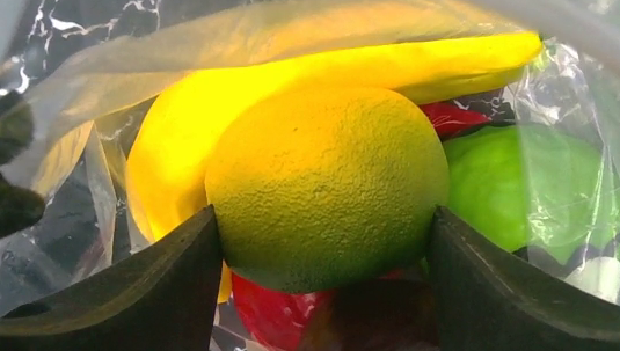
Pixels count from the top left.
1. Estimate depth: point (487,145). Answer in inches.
8.6 inches
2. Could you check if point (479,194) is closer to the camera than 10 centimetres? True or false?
false
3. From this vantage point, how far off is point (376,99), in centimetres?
13.6 centimetres
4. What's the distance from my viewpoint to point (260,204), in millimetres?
126 millimetres
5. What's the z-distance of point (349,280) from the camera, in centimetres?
13.2 centimetres
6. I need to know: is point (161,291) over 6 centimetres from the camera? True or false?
true
